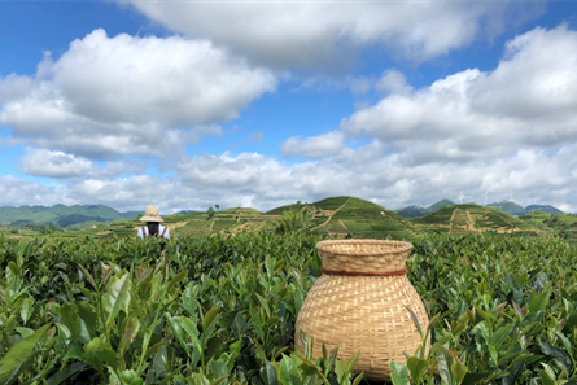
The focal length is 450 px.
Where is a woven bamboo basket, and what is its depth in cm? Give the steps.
Pixel: (363, 305)
Edge pixels: (352, 240), (376, 380)
Apparent size = √((376 − 352)² + (380 − 240)²) = 142 px
Real size ≈ 27.0 cm
Depth = focal length × real size ÷ apparent size = 450 × 27.0 ÷ 142 = 85.6 cm
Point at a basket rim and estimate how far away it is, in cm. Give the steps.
Pixel: (366, 248)
Edge pixels: (315, 246), (412, 246)
Apparent size = 412 − 315 = 97 px
Real size ≈ 19.7 cm
Depth = focal length × real size ÷ apparent size = 450 × 19.7 ÷ 97 = 91.4 cm
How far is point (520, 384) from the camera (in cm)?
88.7
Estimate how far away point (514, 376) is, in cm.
87.3
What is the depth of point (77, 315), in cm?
82.2
